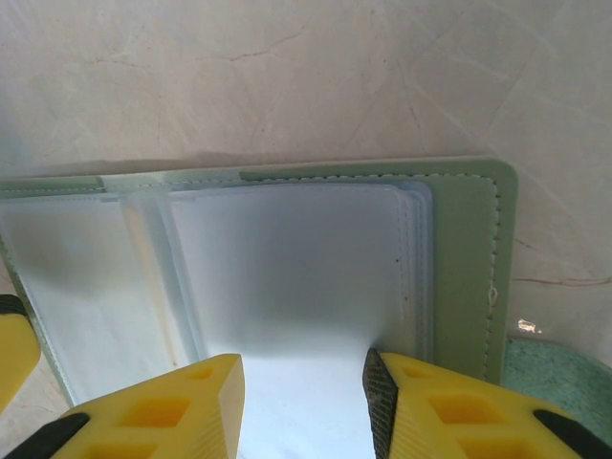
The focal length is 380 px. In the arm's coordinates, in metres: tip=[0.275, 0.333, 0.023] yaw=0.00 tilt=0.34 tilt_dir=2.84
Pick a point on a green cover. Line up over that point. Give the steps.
Green cover: at (474, 190)
Where the gripper would land: (315, 356)
Error right in the picture: about 0.032 m
Error up in the picture: about 0.047 m
Picture right, in the arm's axes = (cos(yaw), sin(yaw)) = (cos(0.00), sin(0.00)) = (1.000, 0.000)
Picture up, in the arm's axes = (-sin(yaw), cos(yaw)) = (0.000, 1.000)
Move = error right * picture right + error up * picture up = 0.032 * (1.000, 0.000) + 0.047 * (0.000, 1.000) = (0.032, 0.047) m
Target = tip + move = (0.275, 0.333) + (0.032, 0.047) = (0.307, 0.380) m
Distance to move = sqrt(0.032^2 + 0.047^2) = 0.057 m
Lined up to begin with (within 0.02 m)? 0.057 >= 0.02, so no
